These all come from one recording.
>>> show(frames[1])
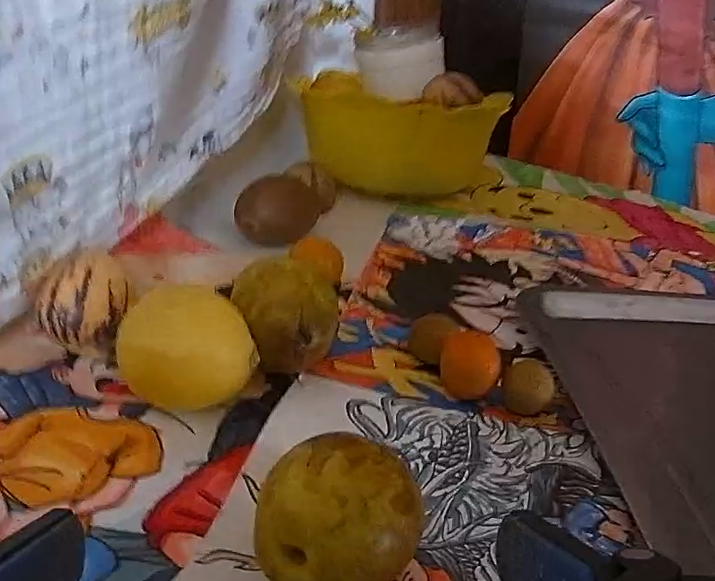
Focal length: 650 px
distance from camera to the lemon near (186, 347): 26 centimeters
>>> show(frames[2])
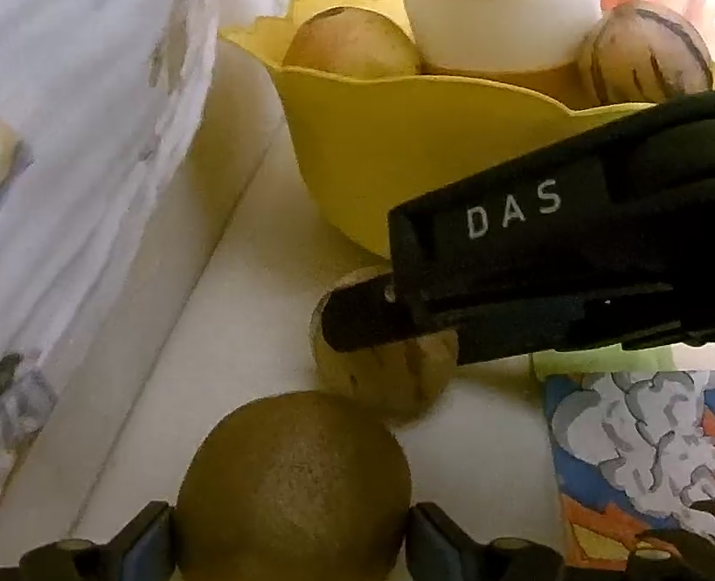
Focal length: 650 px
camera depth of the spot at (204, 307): 25 centimeters
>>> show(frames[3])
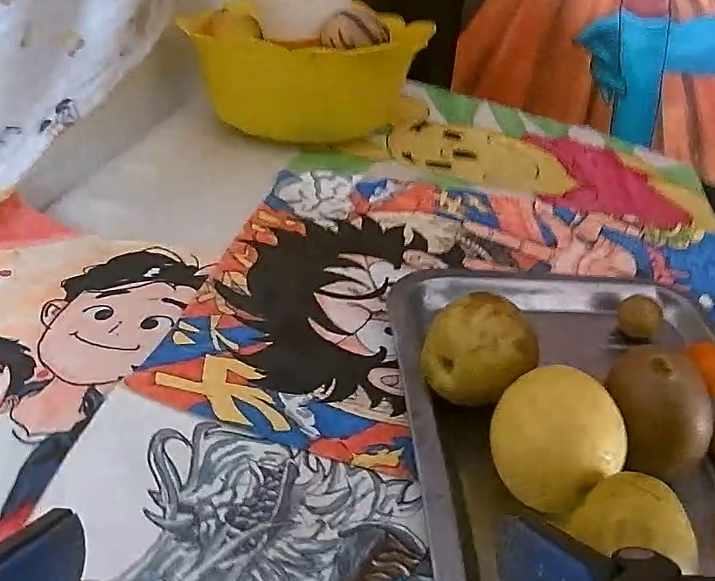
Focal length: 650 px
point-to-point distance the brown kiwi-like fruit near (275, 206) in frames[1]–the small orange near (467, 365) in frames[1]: 21 centimeters
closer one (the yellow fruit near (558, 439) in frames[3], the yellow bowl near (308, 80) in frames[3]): The yellow fruit
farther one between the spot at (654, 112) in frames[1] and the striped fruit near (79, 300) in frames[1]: The spot at (654, 112) in frames[1]
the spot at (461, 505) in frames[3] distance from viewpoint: 24 centimeters
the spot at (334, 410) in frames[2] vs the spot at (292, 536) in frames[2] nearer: The spot at (292, 536) in frames[2]
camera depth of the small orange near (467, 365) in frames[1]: 30 centimeters
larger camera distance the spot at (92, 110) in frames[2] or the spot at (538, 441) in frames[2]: The spot at (538, 441) in frames[2]
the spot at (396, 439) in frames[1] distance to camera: 27 centimeters
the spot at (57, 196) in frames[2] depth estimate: 12 centimeters
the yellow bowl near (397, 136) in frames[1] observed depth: 54 centimeters
